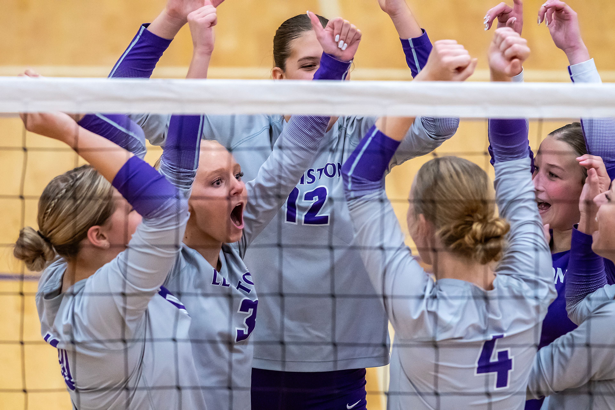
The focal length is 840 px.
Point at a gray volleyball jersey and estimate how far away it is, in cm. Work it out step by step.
Location: (312, 247)
Opposite edges: (282, 117), (331, 370)
Apparent size = √((331 - 282)² + (370 - 117)²) = 258 px
Actual size ≈ 64.0 cm
Distance from the camera = focal length × actual size / apparent size = 840 × 64.0 / 258 = 208.4 cm
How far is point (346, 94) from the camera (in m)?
1.69
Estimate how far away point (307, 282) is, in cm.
205.9
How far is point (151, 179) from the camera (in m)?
1.64
